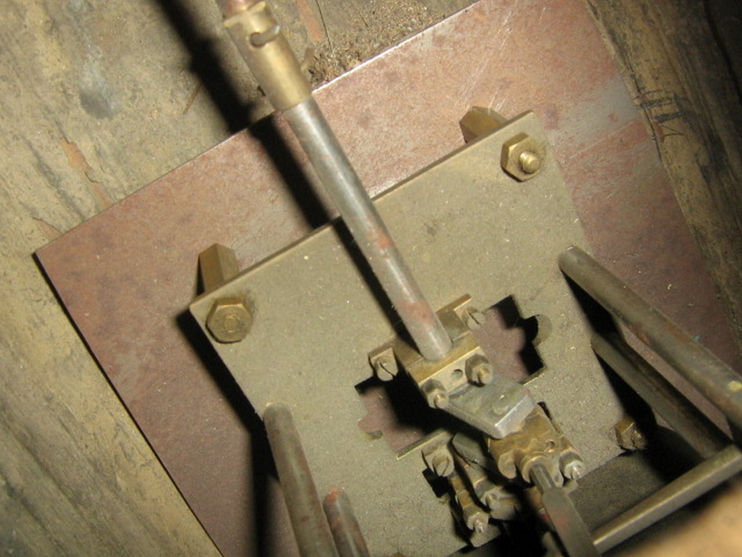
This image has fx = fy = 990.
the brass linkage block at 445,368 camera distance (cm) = 34.2
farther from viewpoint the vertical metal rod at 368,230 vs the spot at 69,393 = spot at 69,393
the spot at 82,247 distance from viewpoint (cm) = 39.0
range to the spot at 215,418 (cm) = 41.0
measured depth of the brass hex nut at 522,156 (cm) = 34.6
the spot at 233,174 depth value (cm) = 39.0
